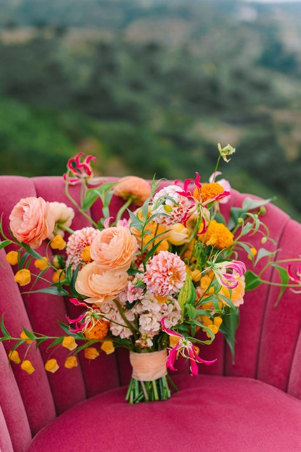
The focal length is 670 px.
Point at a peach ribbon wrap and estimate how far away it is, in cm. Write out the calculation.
Position in the image: (148, 365)
Edge pixels: (133, 367), (166, 363)
Size in pixels = √((166 − 133)² + (367 − 363)²) = 33 px
Actual size ≈ 5.1 cm
Distance = focal length × actual size / size in pixels = 670 × 5.1 / 33 = 103.5 cm
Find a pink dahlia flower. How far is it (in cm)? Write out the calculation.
Position in the image: (165, 274)
Edge pixels: (155, 294), (174, 254)
Size in pixels = √((174 − 155)² + (294 − 254)²) = 44 px
Actual size ≈ 5.9 cm
Distance = focal length × actual size / size in pixels = 670 × 5.9 / 44 = 89.8 cm
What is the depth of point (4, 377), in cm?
96.3
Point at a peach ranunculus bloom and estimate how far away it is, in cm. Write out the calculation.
Position in the image: (100, 283)
Edge pixels: (75, 283), (127, 282)
Size in pixels = √((127 − 75)² + (283 − 282)²) = 52 px
Actual size ≈ 7.0 cm
Distance = focal length × actual size / size in pixels = 670 × 7.0 / 52 = 90.2 cm
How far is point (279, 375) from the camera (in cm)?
111.9
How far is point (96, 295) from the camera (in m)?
0.90
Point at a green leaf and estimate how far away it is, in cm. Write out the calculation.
Position in the image: (230, 328)
Edge pixels: (228, 308), (233, 362)
Size in pixels = √((233 − 228)² + (362 − 308)²) = 54 px
Actual size ≈ 8.8 cm
Distance = focal length × actual size / size in pixels = 670 × 8.8 / 54 = 109.2 cm
